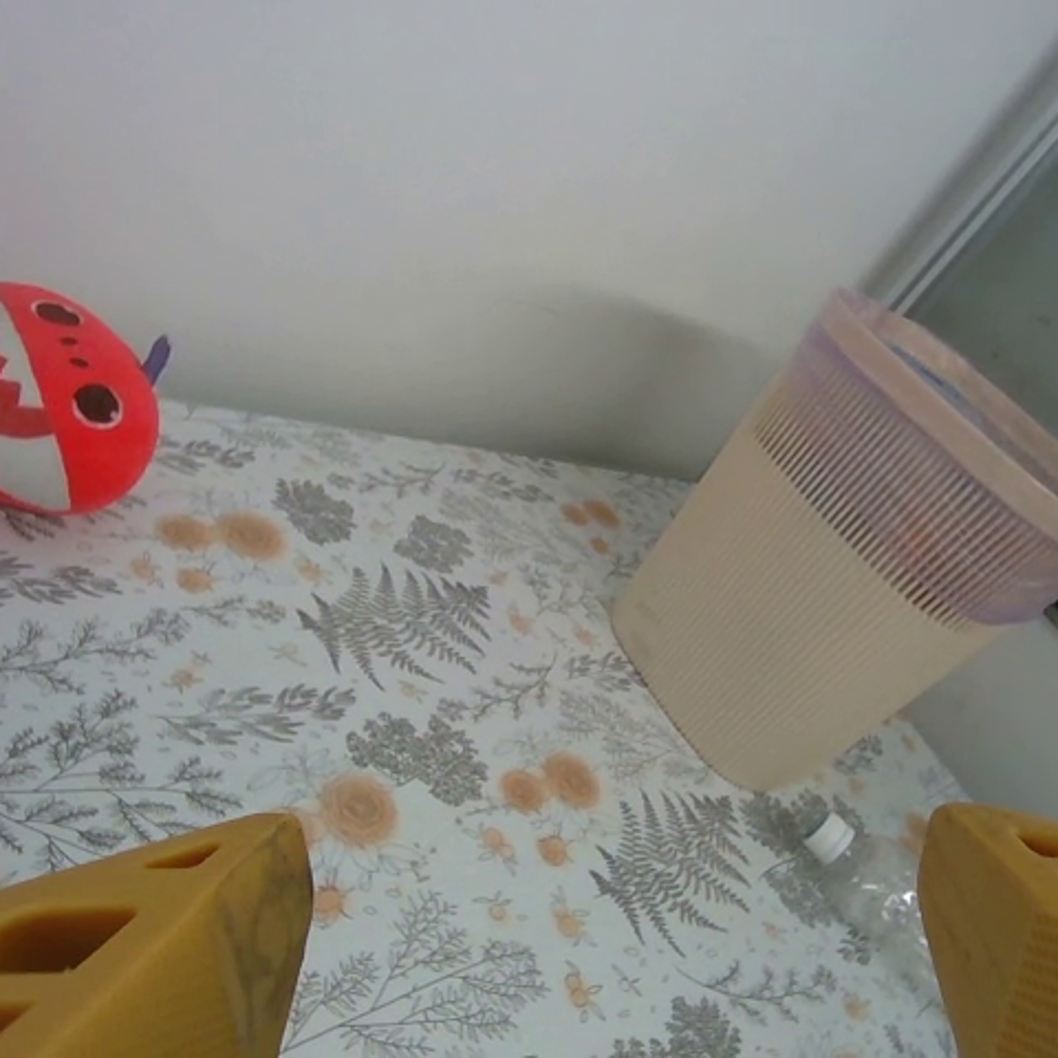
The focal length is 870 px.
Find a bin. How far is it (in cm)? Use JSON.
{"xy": [871, 552], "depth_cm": 53.4}
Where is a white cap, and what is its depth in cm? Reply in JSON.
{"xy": [832, 838], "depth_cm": 58.4}
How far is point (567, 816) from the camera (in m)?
0.52
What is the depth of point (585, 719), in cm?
59.5
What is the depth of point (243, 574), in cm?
51.5
